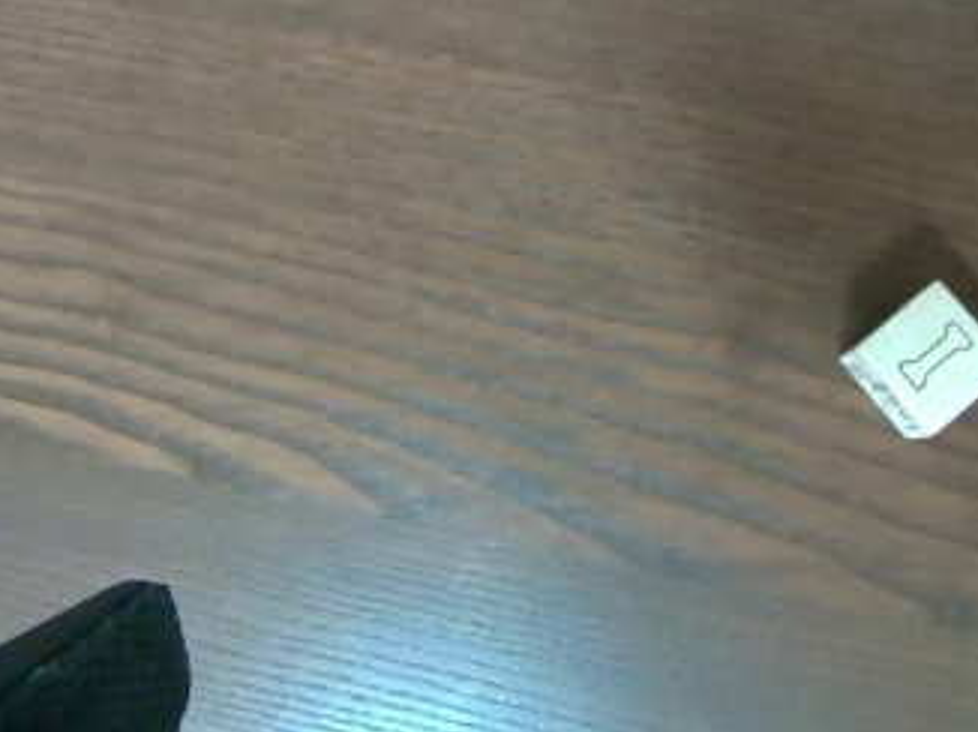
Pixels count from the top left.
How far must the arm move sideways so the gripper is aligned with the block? 8.0 cm right
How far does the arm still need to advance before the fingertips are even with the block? Approx. 15.1 cm
